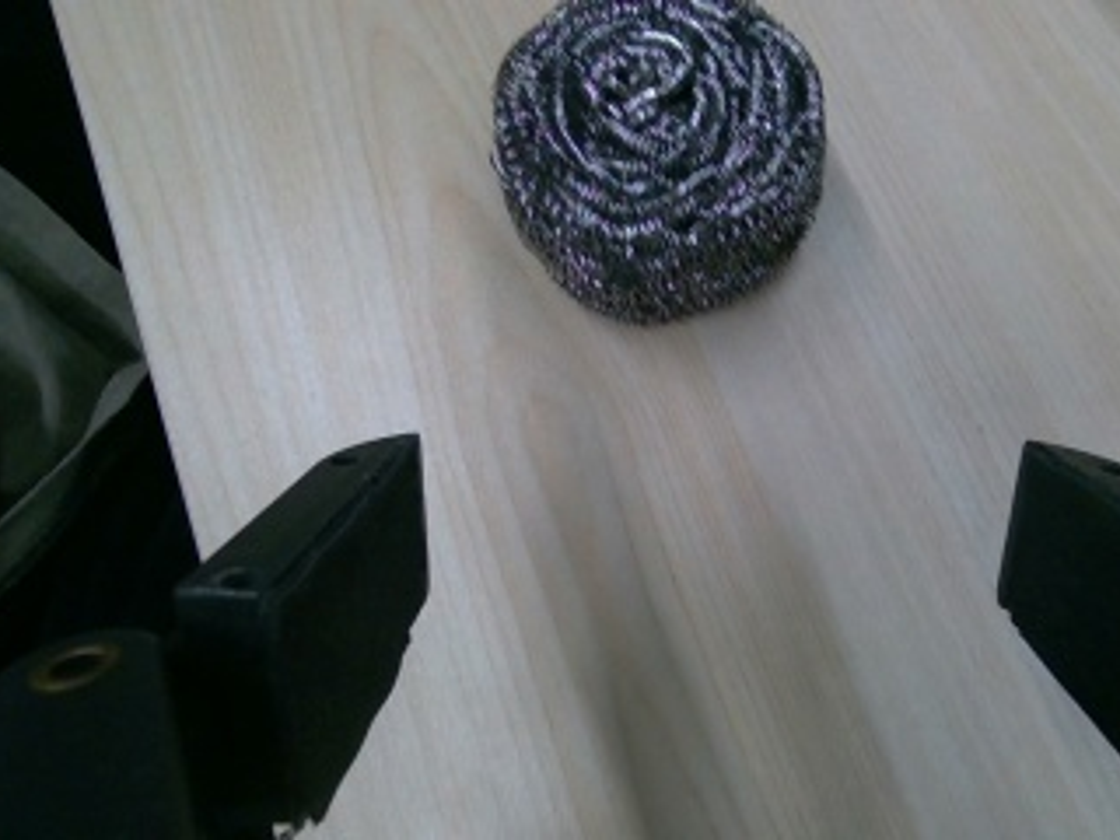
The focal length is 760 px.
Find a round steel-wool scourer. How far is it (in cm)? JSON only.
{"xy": [659, 159], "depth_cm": 12.0}
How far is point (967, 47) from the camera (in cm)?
16.8
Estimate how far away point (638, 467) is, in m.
0.149
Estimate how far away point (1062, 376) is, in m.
0.151
